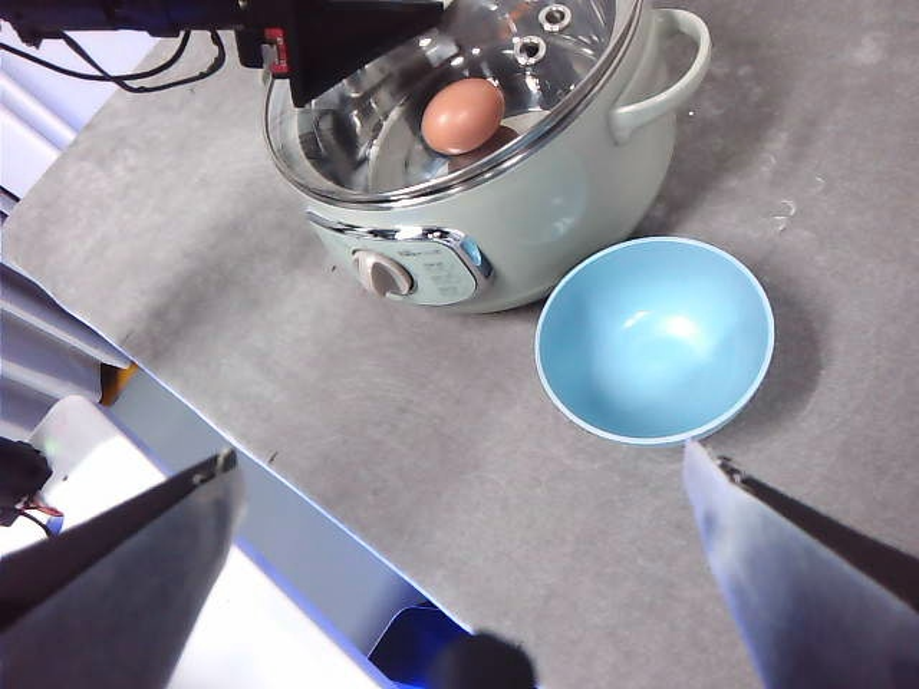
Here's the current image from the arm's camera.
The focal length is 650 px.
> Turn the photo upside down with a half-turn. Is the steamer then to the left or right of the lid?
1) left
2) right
1)
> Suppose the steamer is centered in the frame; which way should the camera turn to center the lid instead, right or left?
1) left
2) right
1)
